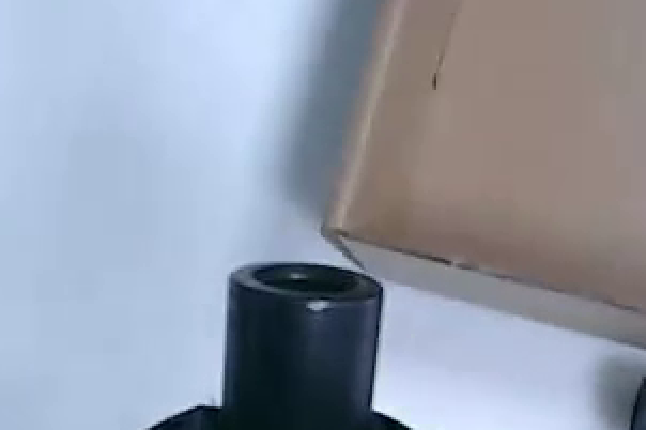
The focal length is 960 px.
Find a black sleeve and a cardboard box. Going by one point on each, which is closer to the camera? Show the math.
Black sleeve: pixel (304, 369), depth ~ 11.9 cm
Cardboard box: pixel (565, 294), depth ~ 19.4 cm
Compare the depths: 11.9 < 19.4
Closer to the camera: black sleeve
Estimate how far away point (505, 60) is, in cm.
25.0
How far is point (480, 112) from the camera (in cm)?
25.0
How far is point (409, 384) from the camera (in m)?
0.25
